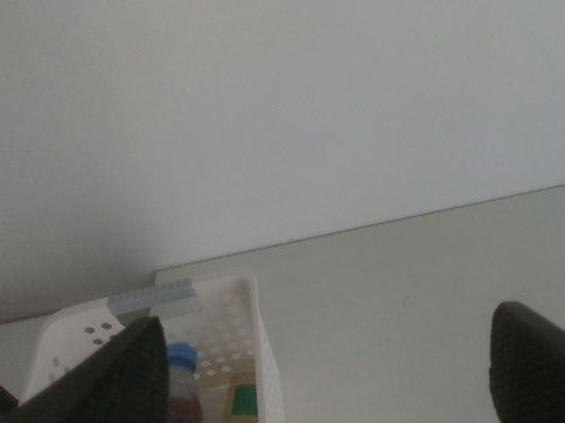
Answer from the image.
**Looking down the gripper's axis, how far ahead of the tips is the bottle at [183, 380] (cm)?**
Around 27.7 cm forward.

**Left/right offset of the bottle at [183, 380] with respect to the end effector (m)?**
About 0.120 m to the left, I think.

